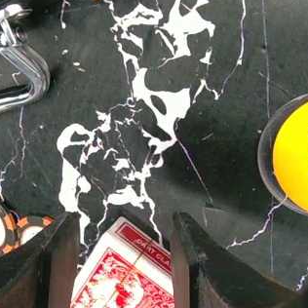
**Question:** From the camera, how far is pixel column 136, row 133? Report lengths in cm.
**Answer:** approximately 19.3 centimeters

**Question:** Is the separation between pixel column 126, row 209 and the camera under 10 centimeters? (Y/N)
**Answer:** N

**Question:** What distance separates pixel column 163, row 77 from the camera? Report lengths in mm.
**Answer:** approximately 181 millimeters

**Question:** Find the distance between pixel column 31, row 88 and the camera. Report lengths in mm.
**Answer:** approximately 194 millimeters

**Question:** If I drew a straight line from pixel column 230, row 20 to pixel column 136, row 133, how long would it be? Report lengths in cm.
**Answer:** approximately 6.3 centimeters

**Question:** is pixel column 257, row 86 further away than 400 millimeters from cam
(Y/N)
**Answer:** N

